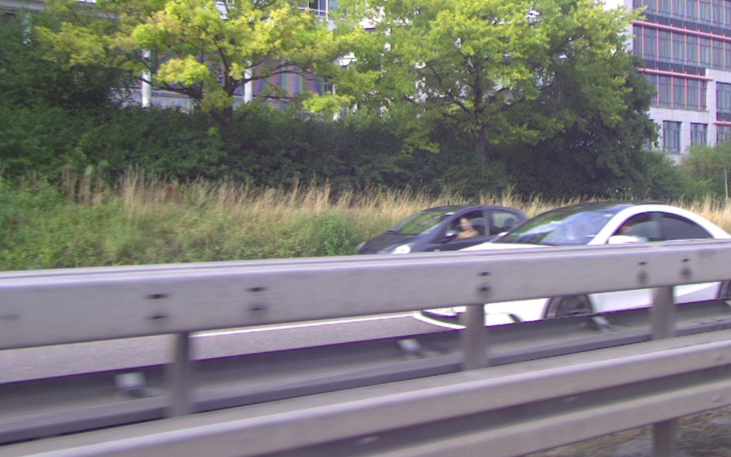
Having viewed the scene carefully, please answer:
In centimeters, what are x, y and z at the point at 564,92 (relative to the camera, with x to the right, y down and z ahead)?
(906, -594, 3048)

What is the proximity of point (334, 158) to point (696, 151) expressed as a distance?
31.6 metres

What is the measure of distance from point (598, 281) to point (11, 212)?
547 inches

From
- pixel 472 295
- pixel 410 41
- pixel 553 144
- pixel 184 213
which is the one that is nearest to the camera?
pixel 472 295

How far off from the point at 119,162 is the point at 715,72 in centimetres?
5151

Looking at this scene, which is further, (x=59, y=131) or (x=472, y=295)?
(x=59, y=131)

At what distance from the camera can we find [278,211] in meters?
17.6

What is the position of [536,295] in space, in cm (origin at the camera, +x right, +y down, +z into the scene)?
(76, 28, 305)

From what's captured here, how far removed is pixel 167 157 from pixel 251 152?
2.77m

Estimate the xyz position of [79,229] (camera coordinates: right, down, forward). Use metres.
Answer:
(-6.00, 0.02, 14.36)

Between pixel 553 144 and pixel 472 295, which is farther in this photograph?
pixel 553 144

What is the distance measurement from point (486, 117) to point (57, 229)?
18.4m

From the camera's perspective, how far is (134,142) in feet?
68.7

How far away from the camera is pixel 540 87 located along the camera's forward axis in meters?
28.9

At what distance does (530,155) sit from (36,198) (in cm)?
2304

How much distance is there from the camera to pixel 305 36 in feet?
67.1

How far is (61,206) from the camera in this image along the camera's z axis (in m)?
15.1

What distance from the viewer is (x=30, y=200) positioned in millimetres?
14988

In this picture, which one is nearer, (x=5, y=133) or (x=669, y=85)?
(x=5, y=133)

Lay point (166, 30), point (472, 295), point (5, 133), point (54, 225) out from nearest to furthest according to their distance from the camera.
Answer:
point (472, 295) → point (54, 225) → point (166, 30) → point (5, 133)

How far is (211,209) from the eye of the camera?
15604 mm

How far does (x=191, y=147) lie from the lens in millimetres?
20871

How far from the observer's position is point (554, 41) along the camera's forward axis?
25.5m
